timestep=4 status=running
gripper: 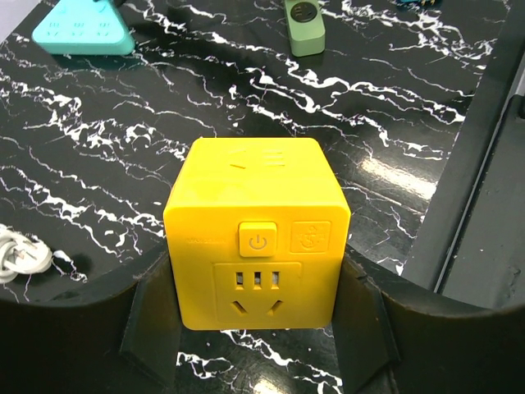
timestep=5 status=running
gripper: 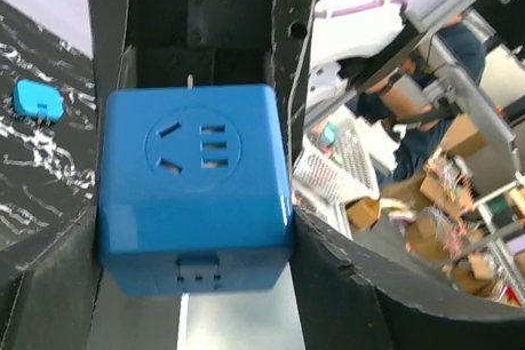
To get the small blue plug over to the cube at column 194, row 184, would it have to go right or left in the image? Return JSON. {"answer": "right"}
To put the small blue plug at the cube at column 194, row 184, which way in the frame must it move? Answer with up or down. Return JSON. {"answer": "down"}
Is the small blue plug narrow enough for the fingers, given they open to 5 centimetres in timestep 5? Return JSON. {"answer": false}
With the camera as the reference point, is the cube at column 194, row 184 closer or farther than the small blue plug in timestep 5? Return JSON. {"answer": "closer"}
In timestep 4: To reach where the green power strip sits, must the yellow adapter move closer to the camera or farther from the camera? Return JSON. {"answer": "farther"}
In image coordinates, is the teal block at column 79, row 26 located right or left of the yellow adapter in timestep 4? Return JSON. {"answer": "left"}
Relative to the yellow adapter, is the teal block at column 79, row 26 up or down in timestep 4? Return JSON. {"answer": "up"}
